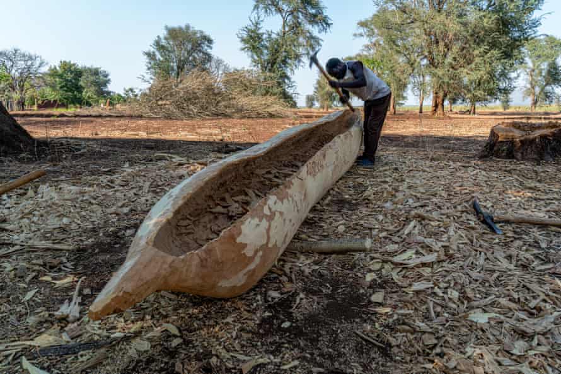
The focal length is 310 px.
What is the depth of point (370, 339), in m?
1.54
